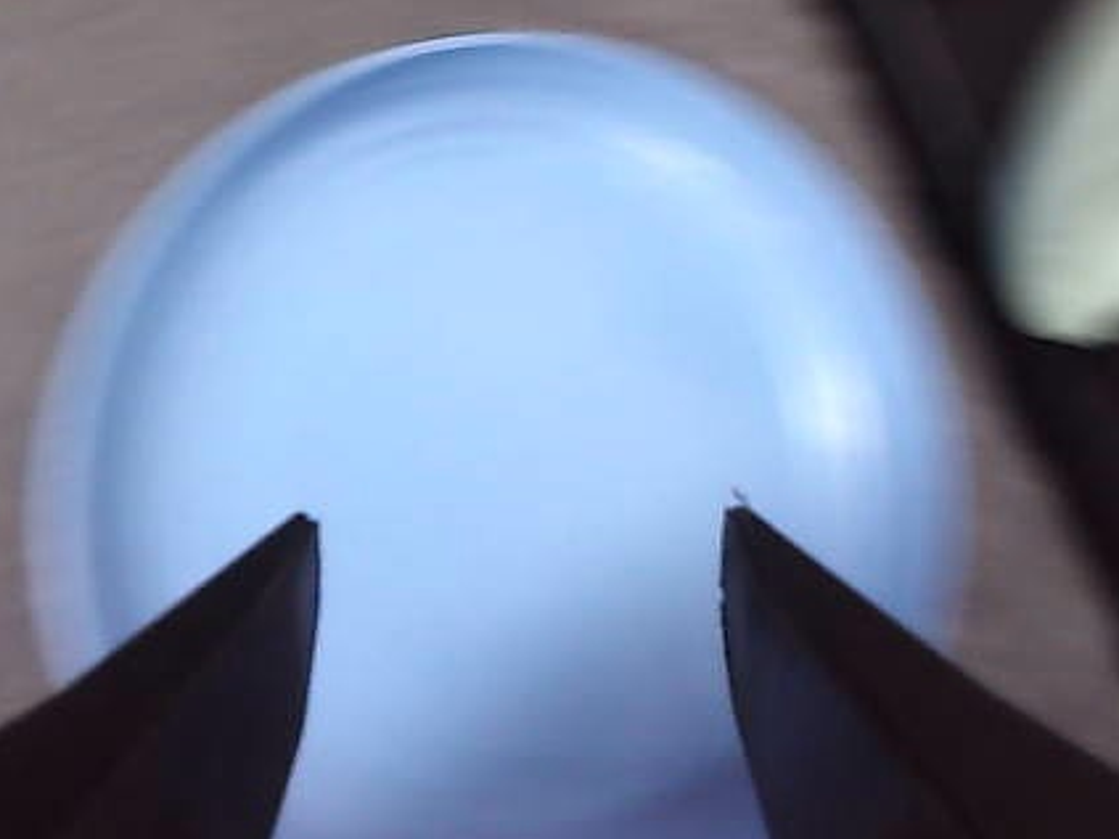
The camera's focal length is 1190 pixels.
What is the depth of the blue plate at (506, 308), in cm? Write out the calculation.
Real size ≈ 23.0 cm
Opposite edges: (33, 469), (961, 469)
Size in the image = 961 − 33 = 928 px
Depth = focal length × real size ÷ size in the image = 1190 × 23.0 ÷ 928 = 29.5 cm
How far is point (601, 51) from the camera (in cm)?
30.2
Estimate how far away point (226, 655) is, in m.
0.092
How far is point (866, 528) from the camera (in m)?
0.291
